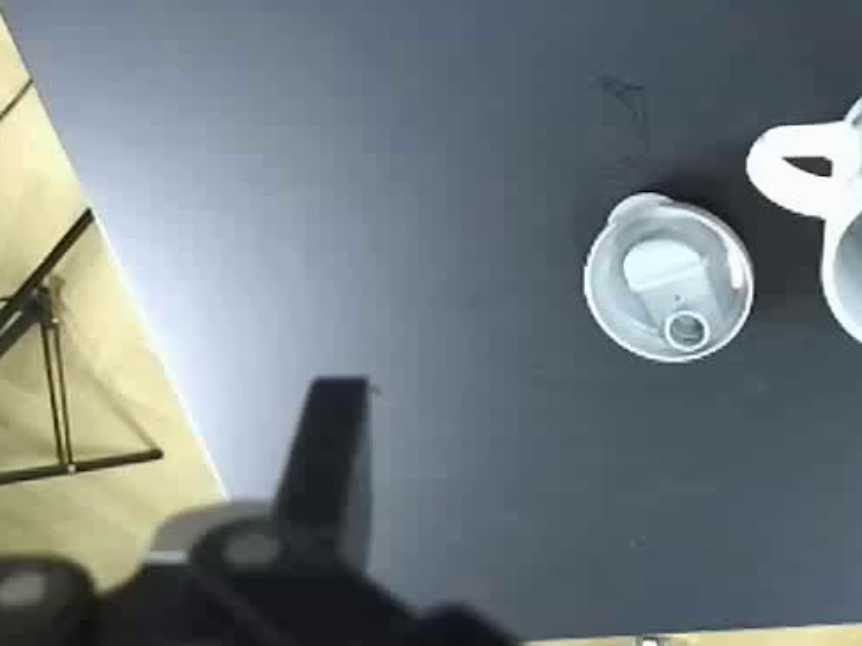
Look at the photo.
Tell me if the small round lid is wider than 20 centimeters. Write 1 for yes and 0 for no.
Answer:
0
